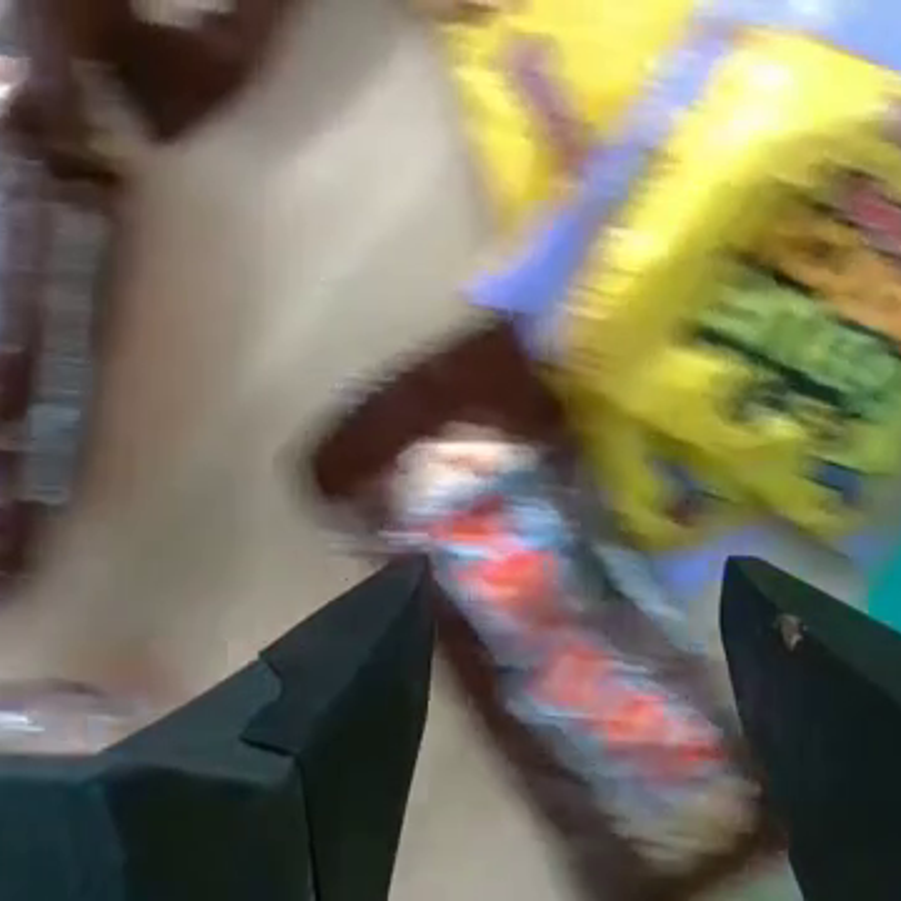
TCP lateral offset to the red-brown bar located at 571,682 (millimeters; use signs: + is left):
2
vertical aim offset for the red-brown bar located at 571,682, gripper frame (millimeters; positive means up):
-14
